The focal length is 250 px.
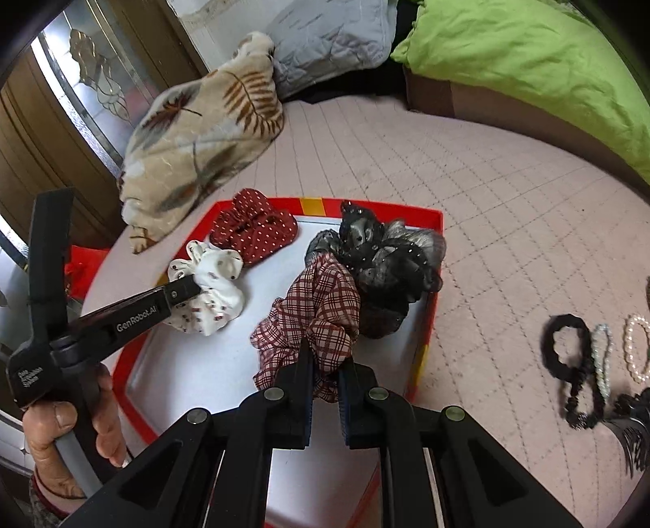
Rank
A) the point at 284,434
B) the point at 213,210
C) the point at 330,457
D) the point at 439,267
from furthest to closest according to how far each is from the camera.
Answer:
the point at 213,210 > the point at 439,267 > the point at 330,457 > the point at 284,434

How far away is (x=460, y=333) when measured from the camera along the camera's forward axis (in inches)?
6.12

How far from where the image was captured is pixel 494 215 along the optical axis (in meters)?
0.197

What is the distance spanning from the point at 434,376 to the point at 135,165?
0.474m

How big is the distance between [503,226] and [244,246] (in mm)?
248

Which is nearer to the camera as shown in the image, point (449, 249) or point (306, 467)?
point (306, 467)

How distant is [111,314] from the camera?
9.1cm

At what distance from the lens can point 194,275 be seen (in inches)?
7.23

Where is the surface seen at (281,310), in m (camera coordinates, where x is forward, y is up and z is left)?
(0.136, -0.016, 0.022)

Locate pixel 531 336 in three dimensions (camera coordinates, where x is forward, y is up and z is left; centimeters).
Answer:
(13.3, -4.1, -15.6)

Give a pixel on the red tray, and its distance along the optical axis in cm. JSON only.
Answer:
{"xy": [428, 317], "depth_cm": 14.9}

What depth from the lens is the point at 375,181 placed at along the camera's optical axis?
10.61 inches

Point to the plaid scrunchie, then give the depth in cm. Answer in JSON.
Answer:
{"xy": [317, 321], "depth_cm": 11.2}

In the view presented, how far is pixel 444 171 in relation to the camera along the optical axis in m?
0.249

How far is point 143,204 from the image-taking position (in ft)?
0.998

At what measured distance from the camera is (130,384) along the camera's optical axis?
0.200 meters

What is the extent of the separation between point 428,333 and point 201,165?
0.380m

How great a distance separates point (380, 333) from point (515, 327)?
0.352 feet

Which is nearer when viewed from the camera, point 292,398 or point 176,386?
point 292,398
